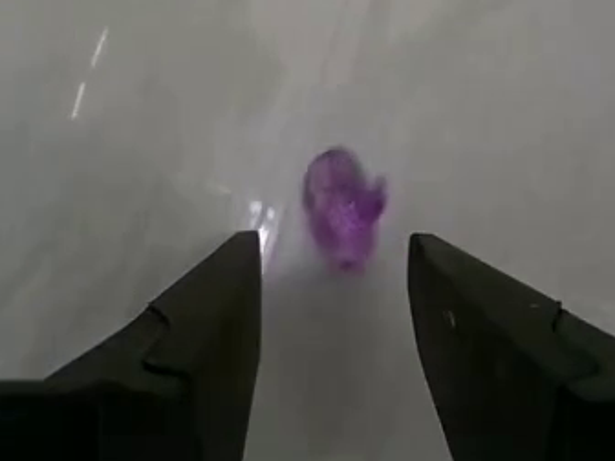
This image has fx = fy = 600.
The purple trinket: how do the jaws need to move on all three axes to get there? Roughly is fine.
The move is 0 cm to the right, 0 cm up and 2 cm forward.
